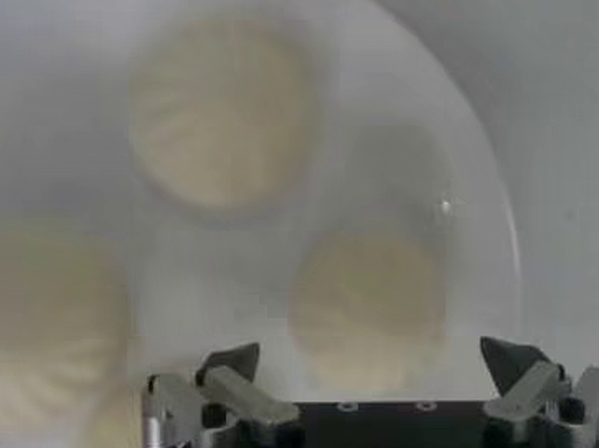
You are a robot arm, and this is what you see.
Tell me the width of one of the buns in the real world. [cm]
Roughly 8.4 cm.

